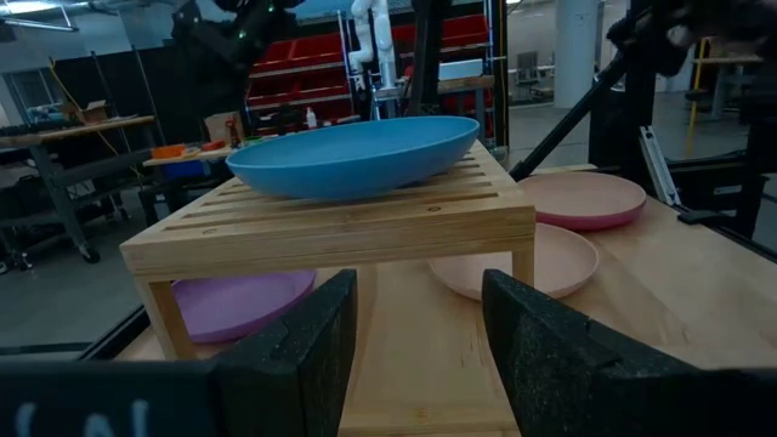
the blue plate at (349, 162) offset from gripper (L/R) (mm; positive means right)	-33
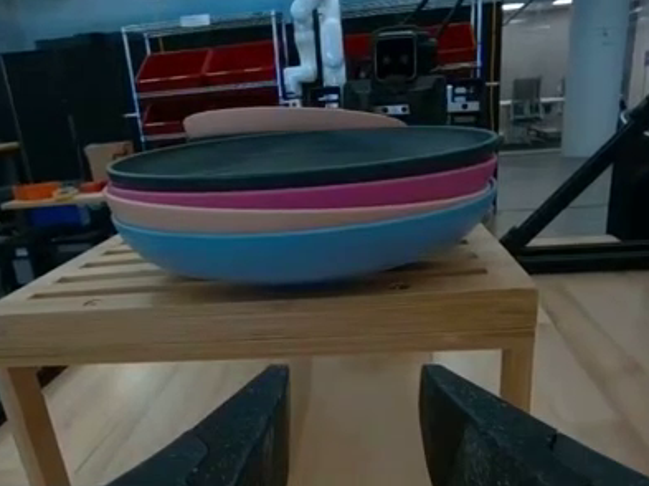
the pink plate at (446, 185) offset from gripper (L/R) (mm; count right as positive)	40
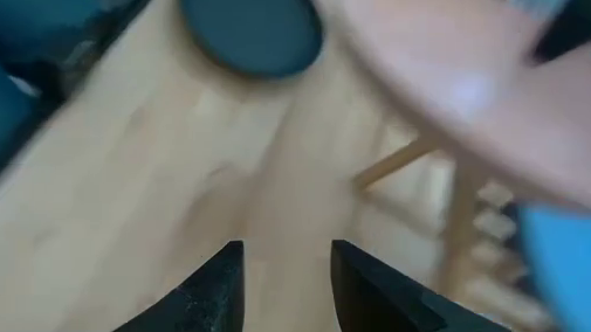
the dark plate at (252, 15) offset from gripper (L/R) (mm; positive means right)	-15
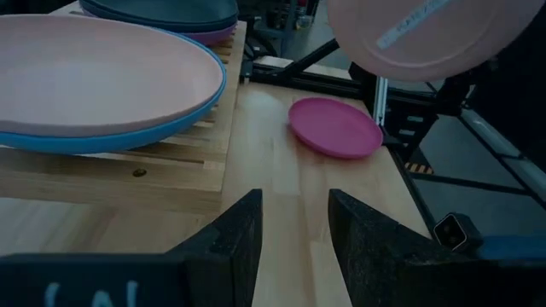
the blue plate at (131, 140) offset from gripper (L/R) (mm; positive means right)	-92
